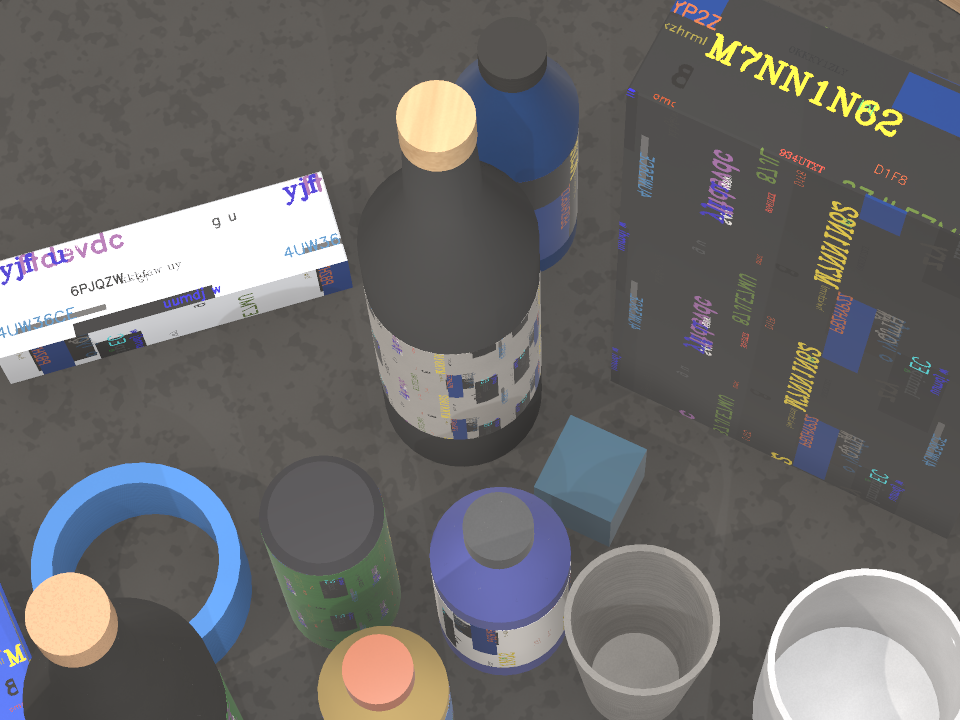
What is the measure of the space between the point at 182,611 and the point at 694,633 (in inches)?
9.62

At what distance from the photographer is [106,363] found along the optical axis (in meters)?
1.264

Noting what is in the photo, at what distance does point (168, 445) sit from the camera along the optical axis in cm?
124.8

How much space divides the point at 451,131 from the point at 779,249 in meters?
0.145

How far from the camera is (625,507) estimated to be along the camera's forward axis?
1218 millimetres

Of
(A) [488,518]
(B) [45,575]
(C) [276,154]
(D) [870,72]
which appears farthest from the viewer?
(C) [276,154]

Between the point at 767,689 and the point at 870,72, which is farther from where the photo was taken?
the point at 767,689

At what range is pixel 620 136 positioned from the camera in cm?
130.0

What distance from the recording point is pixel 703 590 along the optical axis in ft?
3.648

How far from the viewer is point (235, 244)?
1246 millimetres

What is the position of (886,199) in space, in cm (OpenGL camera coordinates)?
(14.8, 5.8, -94.3)

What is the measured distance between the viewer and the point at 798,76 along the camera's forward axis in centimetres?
96.2

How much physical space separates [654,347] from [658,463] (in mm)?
77

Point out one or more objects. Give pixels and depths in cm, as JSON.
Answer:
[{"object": "bottle", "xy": [384, 678], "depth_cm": 108.4}]

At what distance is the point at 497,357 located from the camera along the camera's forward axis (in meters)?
1.118

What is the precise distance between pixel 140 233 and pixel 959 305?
435 mm

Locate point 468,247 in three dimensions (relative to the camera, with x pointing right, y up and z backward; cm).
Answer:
(-0.5, 4.5, -103.9)
